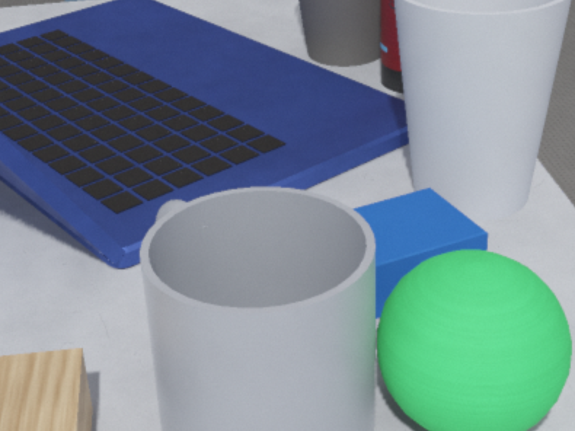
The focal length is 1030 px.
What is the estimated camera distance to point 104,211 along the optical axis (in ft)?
1.698

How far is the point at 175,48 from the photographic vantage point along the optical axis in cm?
70.9

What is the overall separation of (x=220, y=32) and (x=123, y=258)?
11.37 inches

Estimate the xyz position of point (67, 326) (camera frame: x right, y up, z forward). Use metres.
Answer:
(-0.097, -0.049, 0.455)

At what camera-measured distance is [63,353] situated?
1.279 feet

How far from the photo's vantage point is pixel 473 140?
19.39 inches

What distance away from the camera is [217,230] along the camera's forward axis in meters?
0.397

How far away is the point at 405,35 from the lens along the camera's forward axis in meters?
0.486

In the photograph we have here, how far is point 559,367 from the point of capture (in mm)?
358

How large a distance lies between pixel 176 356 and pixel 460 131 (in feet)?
0.677

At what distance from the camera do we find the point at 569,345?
0.365m

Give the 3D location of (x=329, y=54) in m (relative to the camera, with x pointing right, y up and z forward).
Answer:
(0.029, 0.109, 0.696)

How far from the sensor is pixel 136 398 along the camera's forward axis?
1.354ft

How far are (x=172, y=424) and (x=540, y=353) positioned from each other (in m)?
0.130

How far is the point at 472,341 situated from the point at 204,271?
0.110 m

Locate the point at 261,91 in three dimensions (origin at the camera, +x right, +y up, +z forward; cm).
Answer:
(-1.6, 7.8, 64.0)

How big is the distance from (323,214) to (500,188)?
153 millimetres
